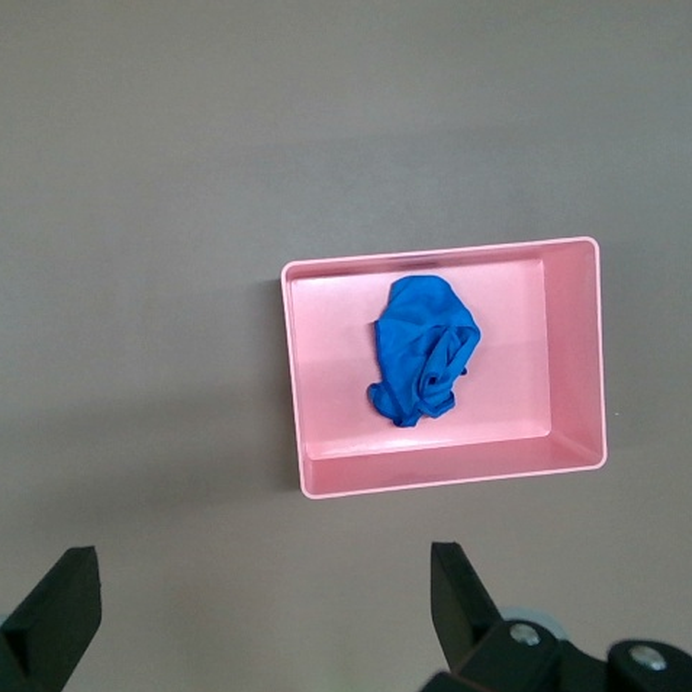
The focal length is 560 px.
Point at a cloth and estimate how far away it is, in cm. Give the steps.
Location: (425, 332)
Endpoints: (391, 420), (446, 283)
Size in pixels = sqrt((446 - 391)**2 + (420 - 283)**2) = 148 px
Actual size ~ 16.8 cm
Depth = focal length * actual size / size in pixels = 560 * 16.8 / 148 = 63.6 cm
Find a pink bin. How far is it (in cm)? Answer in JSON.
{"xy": [525, 417], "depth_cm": 67.4}
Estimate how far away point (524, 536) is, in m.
0.69
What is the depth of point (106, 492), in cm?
66.3
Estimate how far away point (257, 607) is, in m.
0.69
